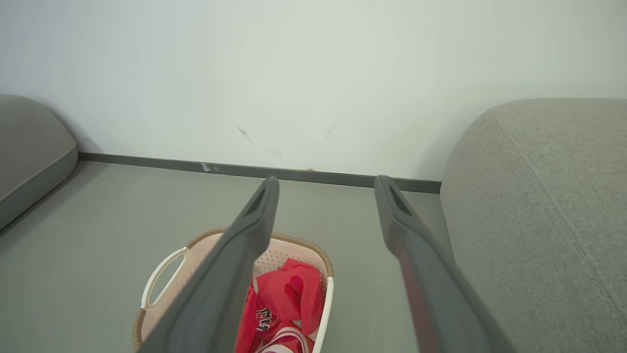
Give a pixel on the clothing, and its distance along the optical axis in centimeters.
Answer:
(288, 299), 39.8 centimeters

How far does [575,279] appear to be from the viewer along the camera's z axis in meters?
0.195

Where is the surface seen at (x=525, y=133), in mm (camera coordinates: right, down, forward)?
(282, -55, 317)

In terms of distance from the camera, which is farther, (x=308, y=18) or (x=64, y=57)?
(x=64, y=57)

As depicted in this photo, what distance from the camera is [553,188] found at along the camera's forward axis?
0.248m

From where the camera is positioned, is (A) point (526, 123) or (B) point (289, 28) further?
(B) point (289, 28)

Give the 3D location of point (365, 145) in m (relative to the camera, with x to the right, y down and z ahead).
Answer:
(0.134, -0.074, 0.634)

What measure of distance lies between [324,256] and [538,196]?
297 millimetres

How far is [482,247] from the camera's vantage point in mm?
323

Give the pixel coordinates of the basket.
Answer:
(164,266)

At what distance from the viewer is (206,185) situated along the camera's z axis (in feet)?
2.686

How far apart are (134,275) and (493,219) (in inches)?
29.95

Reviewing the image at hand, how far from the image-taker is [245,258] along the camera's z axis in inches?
2.91

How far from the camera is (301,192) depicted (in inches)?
29.48

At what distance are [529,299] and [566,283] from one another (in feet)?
0.132

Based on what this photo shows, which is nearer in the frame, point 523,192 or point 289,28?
point 523,192

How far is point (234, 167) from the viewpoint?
2.674 feet

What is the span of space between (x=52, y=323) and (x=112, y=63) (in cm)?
66.9

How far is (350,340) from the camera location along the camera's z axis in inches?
17.39
